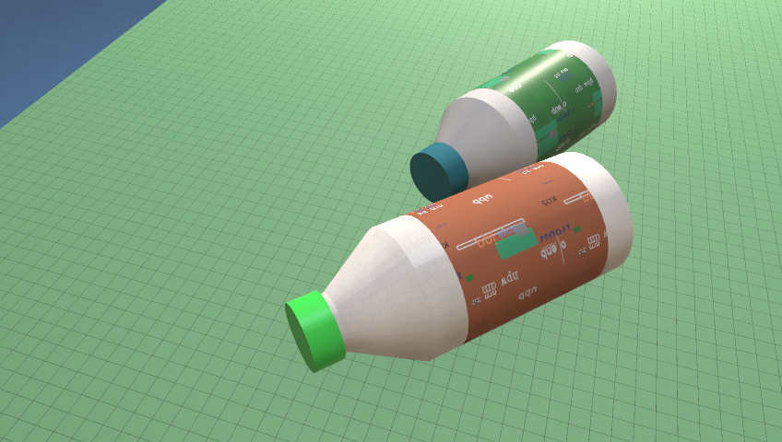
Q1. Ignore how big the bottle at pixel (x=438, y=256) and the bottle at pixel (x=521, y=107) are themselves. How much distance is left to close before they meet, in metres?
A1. 0.008 meters

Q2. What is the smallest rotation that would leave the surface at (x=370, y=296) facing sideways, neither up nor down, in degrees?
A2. 52 degrees

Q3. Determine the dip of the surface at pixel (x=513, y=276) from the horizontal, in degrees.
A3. 56 degrees

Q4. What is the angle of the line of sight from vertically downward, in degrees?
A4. 44 degrees

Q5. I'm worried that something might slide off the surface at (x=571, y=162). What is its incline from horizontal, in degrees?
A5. 16 degrees

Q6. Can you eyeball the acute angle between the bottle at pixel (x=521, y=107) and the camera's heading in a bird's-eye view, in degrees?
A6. 46 degrees

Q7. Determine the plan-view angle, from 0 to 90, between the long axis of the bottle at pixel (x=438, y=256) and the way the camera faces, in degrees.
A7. 60 degrees

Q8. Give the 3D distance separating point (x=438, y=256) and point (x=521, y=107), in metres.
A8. 0.117 meters

